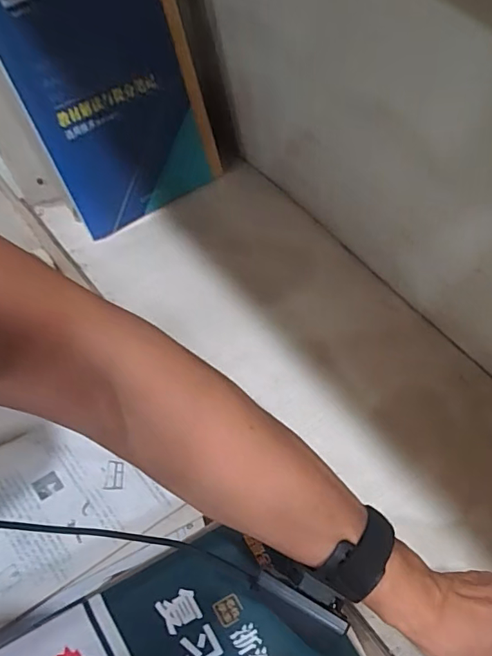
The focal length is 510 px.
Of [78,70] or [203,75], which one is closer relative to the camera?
[78,70]

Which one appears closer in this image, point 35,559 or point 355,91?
point 35,559

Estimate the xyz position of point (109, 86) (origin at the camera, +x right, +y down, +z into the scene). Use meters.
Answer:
(-0.150, -0.260, 0.751)

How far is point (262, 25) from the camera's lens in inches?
28.49

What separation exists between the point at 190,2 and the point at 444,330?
20.94 inches

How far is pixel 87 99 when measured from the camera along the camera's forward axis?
0.742 meters

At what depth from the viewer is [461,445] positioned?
0.516 meters

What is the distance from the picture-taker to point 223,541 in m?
0.385

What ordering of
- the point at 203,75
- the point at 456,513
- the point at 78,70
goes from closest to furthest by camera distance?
the point at 456,513
the point at 78,70
the point at 203,75

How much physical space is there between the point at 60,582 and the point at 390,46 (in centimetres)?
61.2

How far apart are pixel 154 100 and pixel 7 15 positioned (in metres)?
0.167

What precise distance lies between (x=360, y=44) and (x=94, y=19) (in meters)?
0.319

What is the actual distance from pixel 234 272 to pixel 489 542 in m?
0.477

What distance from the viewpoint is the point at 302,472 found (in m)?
0.280

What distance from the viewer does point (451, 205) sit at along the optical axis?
0.545 meters

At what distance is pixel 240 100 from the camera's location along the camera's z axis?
834mm

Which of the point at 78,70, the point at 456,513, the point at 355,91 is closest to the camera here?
the point at 456,513

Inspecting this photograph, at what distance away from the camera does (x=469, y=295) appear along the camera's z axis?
561 millimetres

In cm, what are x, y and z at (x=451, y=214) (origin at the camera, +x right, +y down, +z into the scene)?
(21.6, -10.5, 54.9)

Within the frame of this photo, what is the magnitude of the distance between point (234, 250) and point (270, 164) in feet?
0.510

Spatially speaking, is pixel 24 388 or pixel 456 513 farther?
pixel 456 513

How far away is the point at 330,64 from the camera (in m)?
0.628

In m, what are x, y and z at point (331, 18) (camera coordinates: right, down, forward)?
(0.093, -0.277, 0.593)
